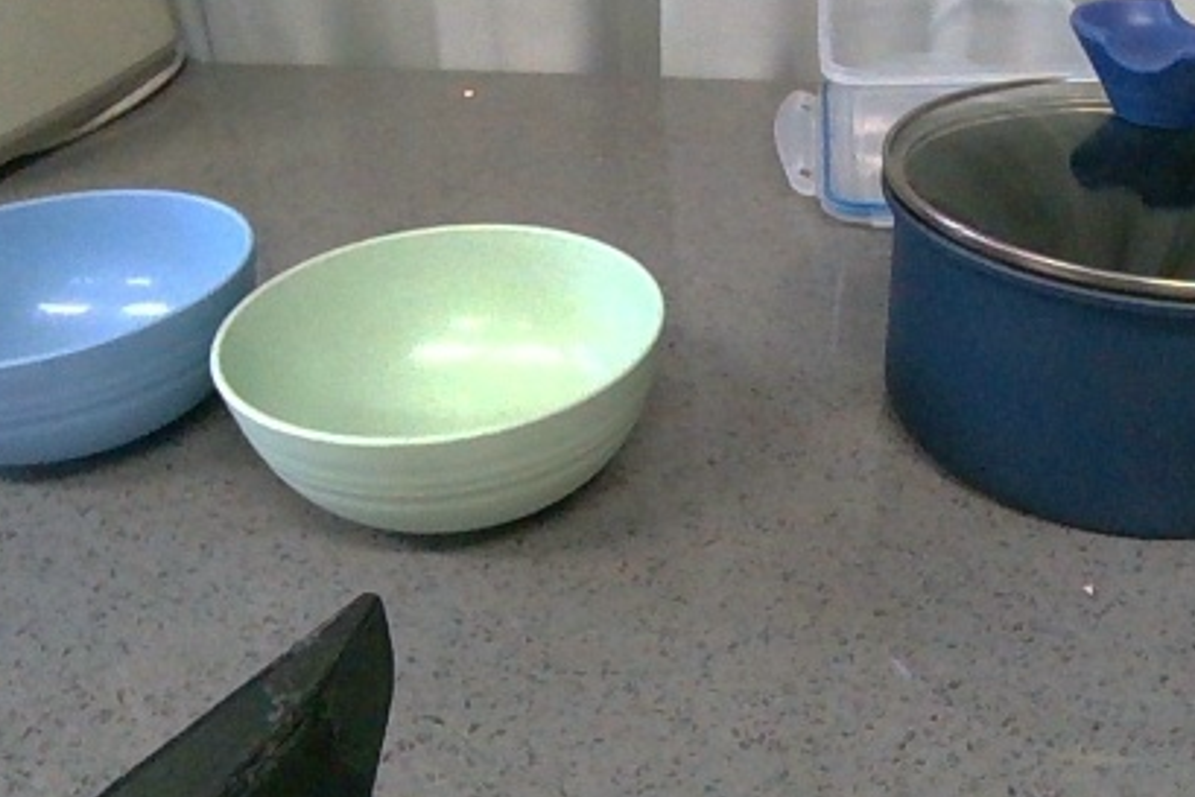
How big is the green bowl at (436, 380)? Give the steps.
Physical size ≈ 12.3 cm
Opposite edges: (214, 379), (650, 379)
Apparent size = 650 - 214 = 436 px
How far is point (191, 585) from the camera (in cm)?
33.2
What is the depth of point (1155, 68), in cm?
32.9
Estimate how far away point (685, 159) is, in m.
0.622
